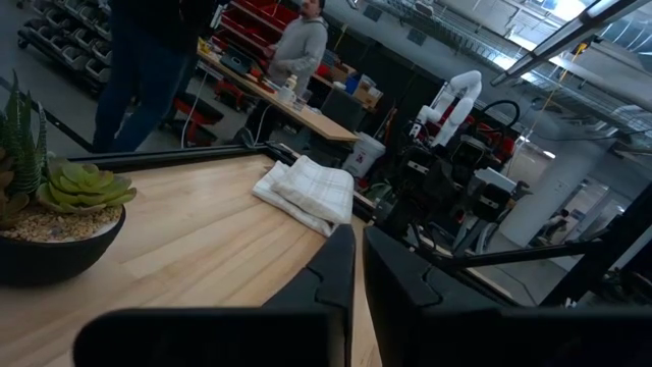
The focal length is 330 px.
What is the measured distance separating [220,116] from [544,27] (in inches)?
142.80

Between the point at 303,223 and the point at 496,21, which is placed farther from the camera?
the point at 496,21

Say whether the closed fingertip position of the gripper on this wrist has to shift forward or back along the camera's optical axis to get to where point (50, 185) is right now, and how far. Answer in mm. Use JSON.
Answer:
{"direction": "forward", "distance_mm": 131}

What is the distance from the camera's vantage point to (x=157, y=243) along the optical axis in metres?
0.359

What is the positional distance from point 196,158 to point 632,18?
13.436 ft

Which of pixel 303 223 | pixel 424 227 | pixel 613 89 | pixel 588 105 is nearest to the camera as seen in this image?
pixel 303 223

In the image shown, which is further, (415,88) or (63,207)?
(415,88)

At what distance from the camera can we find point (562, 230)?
174.71 inches

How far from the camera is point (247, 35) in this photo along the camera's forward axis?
4669 millimetres

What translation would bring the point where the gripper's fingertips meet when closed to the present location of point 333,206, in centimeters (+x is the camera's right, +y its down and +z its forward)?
(0.0, 1.8, 51.8)

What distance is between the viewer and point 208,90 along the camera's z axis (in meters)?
4.085

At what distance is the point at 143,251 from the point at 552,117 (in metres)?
5.366

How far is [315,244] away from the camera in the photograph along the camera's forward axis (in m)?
0.552

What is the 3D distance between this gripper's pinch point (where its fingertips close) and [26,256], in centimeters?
24.1

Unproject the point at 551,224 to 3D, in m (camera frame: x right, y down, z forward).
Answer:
(3.068, 0.523, 4.487)

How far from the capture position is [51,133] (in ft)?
6.636

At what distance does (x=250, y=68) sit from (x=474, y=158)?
220.7cm

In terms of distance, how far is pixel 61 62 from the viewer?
2.749m

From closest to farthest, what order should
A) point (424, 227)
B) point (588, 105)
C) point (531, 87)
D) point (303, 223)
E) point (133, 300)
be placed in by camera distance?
point (133, 300)
point (303, 223)
point (424, 227)
point (588, 105)
point (531, 87)

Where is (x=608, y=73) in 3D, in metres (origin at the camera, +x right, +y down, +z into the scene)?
(2.991, -1.202, 3.477)

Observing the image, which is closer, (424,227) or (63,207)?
(63,207)

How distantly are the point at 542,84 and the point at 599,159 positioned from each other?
127.8cm

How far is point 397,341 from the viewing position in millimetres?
70

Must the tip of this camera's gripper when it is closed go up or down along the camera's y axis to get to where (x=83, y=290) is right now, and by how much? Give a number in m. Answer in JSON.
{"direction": "down", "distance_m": 0.066}

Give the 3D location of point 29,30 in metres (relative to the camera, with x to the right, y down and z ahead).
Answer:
(-2.569, -1.344, 2.809)

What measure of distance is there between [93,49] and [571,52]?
467.5 cm

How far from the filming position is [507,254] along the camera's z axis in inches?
28.58
